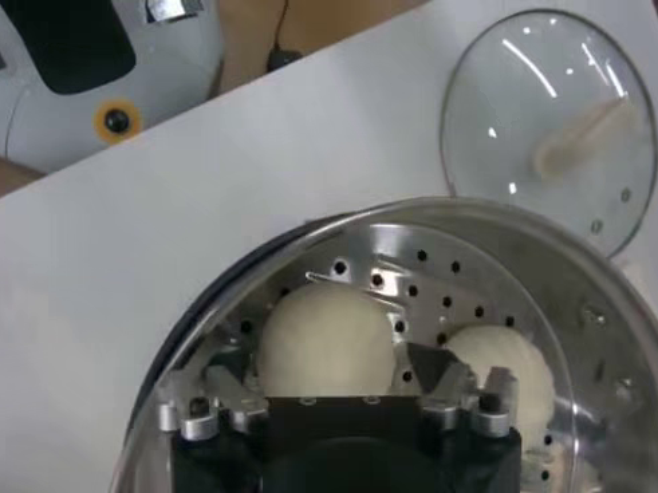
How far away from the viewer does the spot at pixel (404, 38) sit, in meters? 0.453 m
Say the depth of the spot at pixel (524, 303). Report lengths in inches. 11.8 in
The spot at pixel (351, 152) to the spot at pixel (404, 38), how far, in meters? 0.134 m
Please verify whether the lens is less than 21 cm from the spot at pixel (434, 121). no
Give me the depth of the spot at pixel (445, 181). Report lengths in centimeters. 45.9 cm
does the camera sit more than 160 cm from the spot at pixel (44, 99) no
